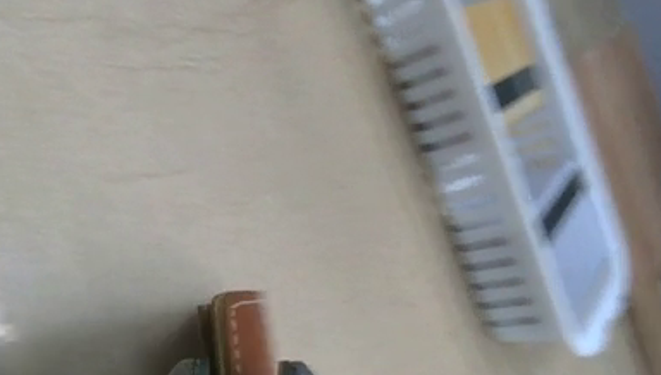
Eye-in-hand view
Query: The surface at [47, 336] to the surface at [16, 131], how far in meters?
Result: about 0.051 m
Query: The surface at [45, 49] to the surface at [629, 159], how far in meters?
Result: about 0.474 m
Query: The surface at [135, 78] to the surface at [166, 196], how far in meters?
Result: about 0.036 m
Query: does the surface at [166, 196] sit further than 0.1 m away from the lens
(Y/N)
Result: Y
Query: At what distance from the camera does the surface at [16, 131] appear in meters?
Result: about 0.179 m
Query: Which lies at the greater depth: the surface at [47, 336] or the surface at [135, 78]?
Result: the surface at [135, 78]
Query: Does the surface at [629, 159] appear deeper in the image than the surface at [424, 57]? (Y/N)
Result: Y
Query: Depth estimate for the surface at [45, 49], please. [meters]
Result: about 0.193 m
